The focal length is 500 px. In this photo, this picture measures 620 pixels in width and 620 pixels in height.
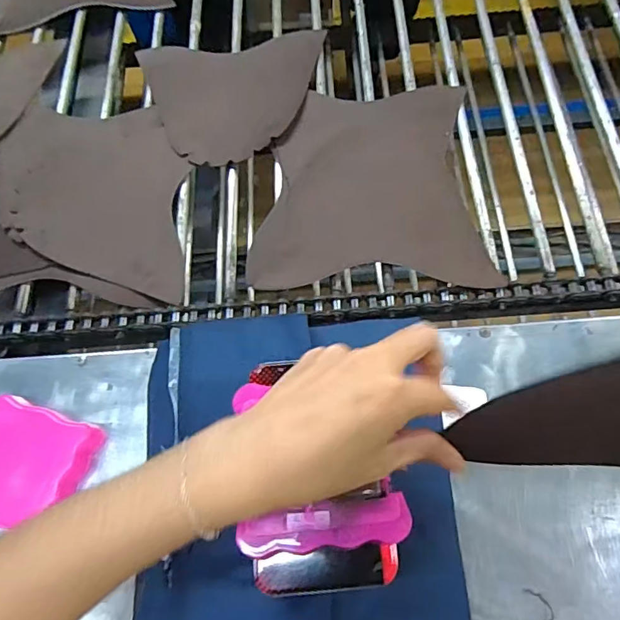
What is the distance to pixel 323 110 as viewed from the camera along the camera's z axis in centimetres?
63.3

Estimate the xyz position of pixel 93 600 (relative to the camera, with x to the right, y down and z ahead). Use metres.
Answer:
(-0.116, 0.156, 0.266)

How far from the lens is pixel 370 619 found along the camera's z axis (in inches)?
14.99

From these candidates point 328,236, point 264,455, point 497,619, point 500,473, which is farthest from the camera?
point 328,236

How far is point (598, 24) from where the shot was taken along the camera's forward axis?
0.668 metres

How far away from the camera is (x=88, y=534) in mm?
246

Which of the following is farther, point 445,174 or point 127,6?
point 127,6

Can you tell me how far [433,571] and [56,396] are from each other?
380mm

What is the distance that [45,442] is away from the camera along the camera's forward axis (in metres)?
0.445

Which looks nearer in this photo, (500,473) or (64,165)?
(500,473)

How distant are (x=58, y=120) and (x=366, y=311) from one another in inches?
18.75

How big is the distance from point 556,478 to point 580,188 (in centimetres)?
33.0

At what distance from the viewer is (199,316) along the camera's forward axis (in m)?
0.539

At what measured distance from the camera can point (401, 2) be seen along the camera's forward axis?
2.316 ft

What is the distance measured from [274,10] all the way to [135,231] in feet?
1.303

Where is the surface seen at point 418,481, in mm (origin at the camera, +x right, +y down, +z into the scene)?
(95, 151, 427)

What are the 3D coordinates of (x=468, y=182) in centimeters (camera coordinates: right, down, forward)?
(18.7, -14.8, 58.1)

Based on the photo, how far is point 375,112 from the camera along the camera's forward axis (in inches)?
24.94

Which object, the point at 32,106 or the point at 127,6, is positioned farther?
the point at 127,6

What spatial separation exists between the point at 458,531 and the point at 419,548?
0.120 feet

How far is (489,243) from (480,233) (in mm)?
17

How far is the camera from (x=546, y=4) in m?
0.688

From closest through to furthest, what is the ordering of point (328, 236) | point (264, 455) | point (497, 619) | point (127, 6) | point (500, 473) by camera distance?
point (264, 455), point (497, 619), point (500, 473), point (328, 236), point (127, 6)
